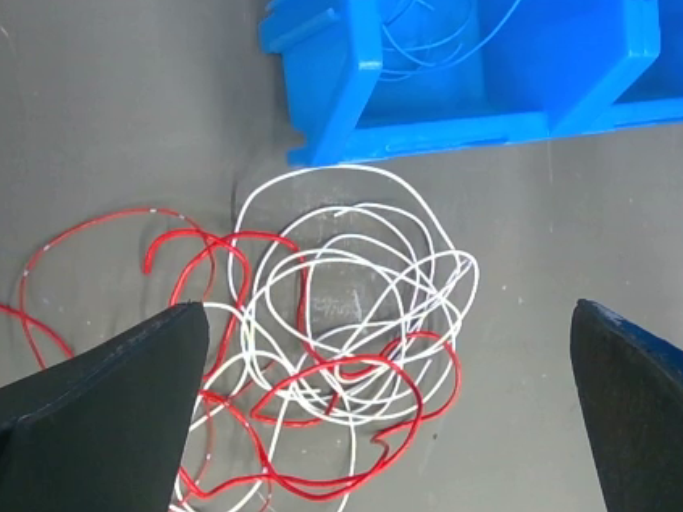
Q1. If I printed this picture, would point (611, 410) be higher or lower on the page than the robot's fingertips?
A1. Lower

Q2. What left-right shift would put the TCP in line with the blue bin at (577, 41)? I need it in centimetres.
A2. Right 9.8 centimetres

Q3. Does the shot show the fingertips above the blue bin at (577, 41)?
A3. No

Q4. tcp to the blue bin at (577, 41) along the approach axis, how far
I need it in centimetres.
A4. 20.1 centimetres

